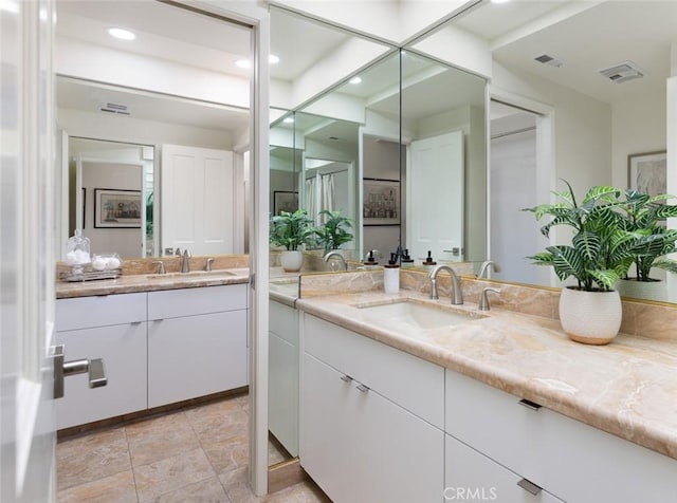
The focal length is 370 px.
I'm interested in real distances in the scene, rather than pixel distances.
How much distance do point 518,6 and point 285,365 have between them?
6.12ft

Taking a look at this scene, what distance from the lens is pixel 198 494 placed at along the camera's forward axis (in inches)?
68.0

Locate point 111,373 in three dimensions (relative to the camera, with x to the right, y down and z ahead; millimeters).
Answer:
(-1353, 729, 2227)

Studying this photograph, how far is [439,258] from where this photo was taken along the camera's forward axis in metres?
2.04

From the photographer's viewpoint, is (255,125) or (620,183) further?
(255,125)

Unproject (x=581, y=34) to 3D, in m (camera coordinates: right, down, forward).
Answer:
(0.84, -0.76, 1.30)

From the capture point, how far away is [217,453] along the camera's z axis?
6.69 ft

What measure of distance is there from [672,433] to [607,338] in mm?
499

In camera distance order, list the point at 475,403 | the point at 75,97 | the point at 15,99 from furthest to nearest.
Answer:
the point at 75,97
the point at 475,403
the point at 15,99

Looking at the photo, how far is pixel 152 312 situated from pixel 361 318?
1555mm

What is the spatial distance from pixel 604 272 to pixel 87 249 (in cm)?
281

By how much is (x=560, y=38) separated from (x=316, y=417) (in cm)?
178

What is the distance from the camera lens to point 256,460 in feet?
5.60

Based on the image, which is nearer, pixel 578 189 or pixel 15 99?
pixel 15 99

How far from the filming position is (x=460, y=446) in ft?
3.25

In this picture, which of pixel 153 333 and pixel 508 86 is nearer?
pixel 508 86

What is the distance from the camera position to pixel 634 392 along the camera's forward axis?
0.77m

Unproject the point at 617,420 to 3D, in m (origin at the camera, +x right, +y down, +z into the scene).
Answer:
(0.50, 0.31, 0.68)

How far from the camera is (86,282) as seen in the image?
2.32 metres

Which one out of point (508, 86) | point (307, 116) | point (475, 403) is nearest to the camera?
point (475, 403)

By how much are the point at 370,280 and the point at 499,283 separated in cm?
70

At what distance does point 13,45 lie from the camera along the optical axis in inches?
12.5

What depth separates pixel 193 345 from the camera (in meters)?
2.49
